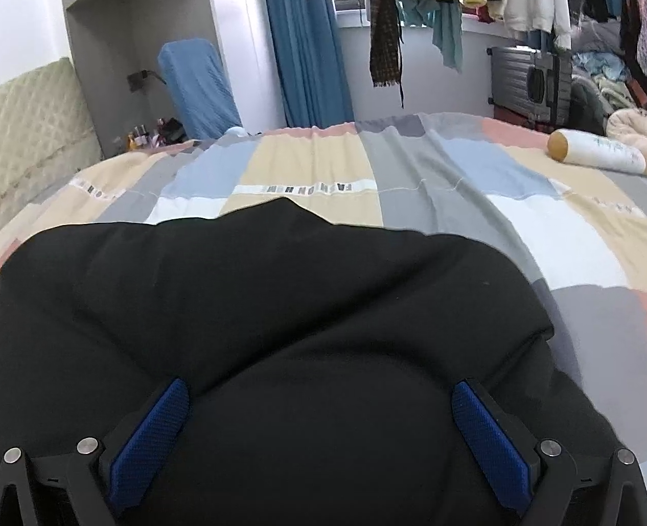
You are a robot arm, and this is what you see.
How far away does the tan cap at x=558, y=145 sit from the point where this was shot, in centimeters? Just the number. 45.4
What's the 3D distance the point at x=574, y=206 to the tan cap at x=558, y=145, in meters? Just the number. 0.219
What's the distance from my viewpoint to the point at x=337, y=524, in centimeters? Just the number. 6.3
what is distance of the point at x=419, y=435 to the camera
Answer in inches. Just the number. 3.4
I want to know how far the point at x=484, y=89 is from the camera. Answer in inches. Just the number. 63.3
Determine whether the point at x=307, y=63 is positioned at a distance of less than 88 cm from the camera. no
